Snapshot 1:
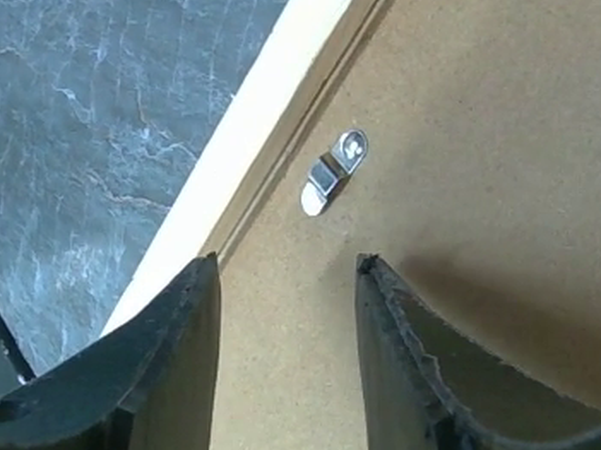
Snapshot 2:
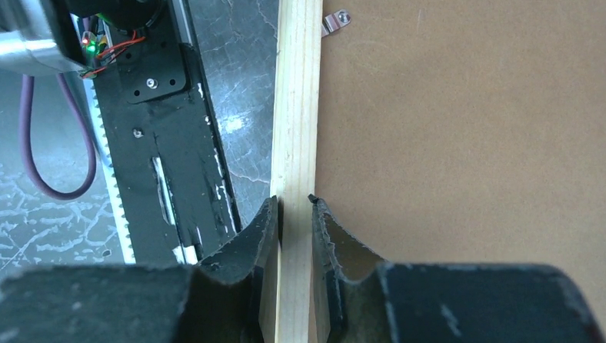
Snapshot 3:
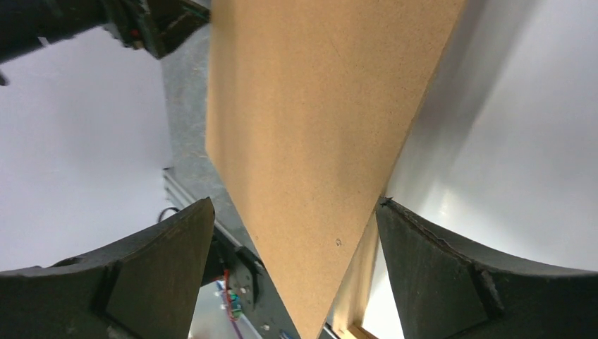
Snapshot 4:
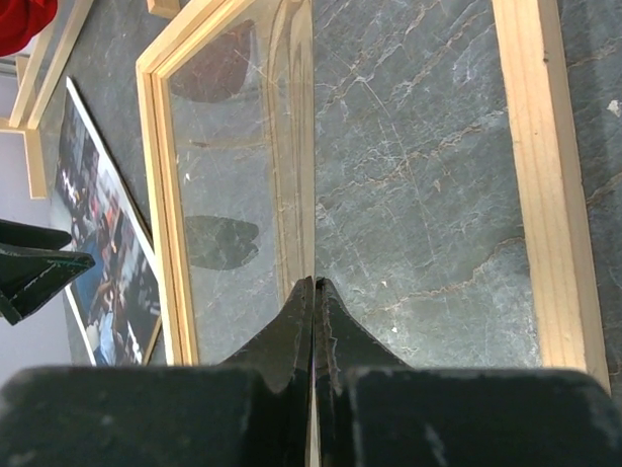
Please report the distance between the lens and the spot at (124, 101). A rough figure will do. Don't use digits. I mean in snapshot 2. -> Thirteen inches.
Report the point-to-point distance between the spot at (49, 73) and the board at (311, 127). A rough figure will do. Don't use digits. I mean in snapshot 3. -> Twenty-two inches.
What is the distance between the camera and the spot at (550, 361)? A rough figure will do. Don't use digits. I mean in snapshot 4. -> Six inches.
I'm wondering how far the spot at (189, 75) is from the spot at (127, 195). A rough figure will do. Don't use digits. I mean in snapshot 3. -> Fourteen inches.
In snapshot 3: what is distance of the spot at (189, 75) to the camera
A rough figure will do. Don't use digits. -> Seventeen inches.
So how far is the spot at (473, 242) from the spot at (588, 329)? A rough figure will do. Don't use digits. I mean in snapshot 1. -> One inch.
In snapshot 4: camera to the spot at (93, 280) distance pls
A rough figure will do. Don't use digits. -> Twenty-three inches.
